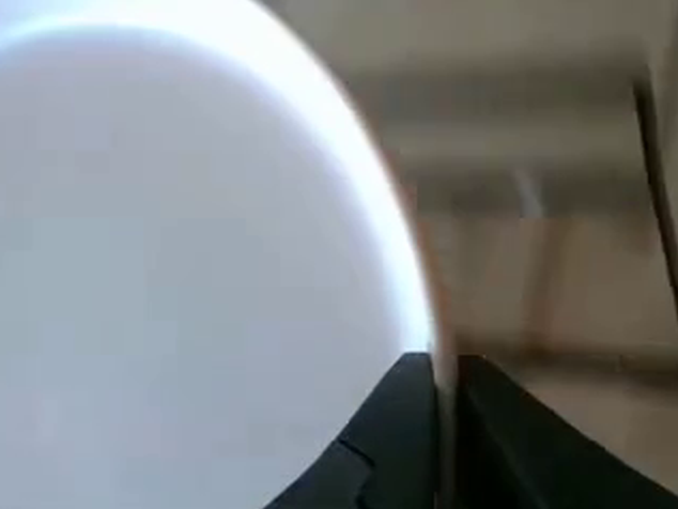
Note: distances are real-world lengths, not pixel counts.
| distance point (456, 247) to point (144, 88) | 10.5 in |
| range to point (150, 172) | 5.6 in |
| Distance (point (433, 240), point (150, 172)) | 10.6 in |
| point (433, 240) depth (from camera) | 15.6 in |
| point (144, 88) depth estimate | 5.6 in |
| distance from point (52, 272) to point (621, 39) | 15.2 in |
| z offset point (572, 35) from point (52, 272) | 11.6 in |
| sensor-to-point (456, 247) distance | 15.1 in |
